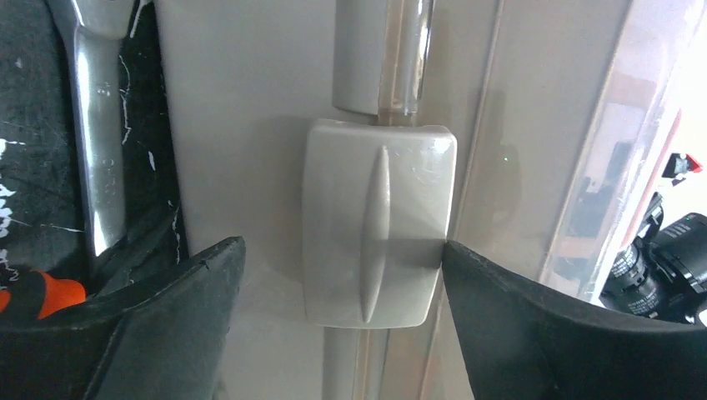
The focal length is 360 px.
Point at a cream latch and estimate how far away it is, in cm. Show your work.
Pixel: (377, 223)
Opposite edges: (303, 222), (446, 229)
Apparent size = √((446 - 303)² + (229 - 222)²) = 143 px
Actual size ≈ 5.5 cm
Depth = focal length × actual size / apparent size = 360 × 5.5 / 143 = 13.8 cm
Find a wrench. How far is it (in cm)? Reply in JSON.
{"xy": [100, 125], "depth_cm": 13.9}
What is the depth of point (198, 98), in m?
0.16
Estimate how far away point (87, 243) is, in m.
0.15
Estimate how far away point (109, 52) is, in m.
0.14
